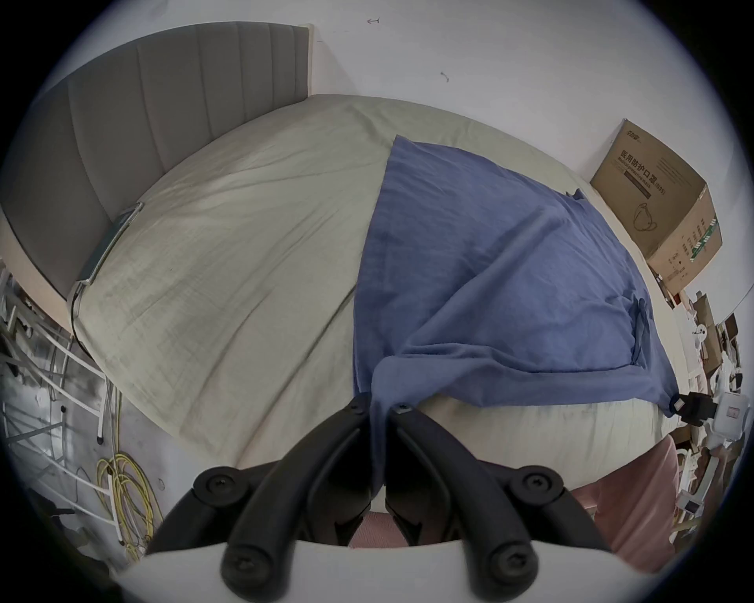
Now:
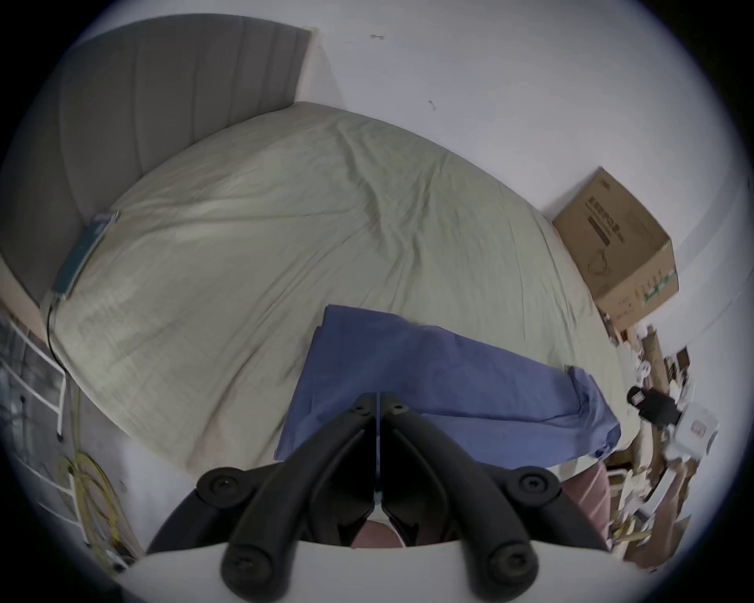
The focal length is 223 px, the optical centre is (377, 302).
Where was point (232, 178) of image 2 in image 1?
[251, 155]
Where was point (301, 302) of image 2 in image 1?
[322, 243]
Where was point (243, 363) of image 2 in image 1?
[253, 308]
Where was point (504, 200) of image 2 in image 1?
[537, 159]
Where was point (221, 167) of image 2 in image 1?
[240, 150]
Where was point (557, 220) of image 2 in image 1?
[595, 179]
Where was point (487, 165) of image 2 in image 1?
[513, 129]
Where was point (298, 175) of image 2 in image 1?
[318, 143]
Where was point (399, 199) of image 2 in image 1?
[426, 154]
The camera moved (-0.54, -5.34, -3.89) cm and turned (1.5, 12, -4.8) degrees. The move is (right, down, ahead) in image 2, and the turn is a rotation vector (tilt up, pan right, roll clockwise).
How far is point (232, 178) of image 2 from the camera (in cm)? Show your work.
Same point in image 1: (251, 155)
Lens distortion: too large to triangulate
Estimated depth: about 27.9 cm
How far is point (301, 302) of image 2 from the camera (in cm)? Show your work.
Same point in image 1: (322, 243)
Lens distortion: small
Corrected for the turn = (322, 243) rotated by (-1.5, -12, 4.8) degrees = (275, 238)
Shift in y = 238 - 302 = -64 px
Pixels from centre = 238 - 302 = -64 px
Depth = (focal length * move down - pixels from centre * move ahead) / shift = (223 * (-5.34) - (-64) * (-3.89)) / (-64) = (-1190.82 - 248.96) / (-64) = -1439.78 / (-64) = 22.5 cm
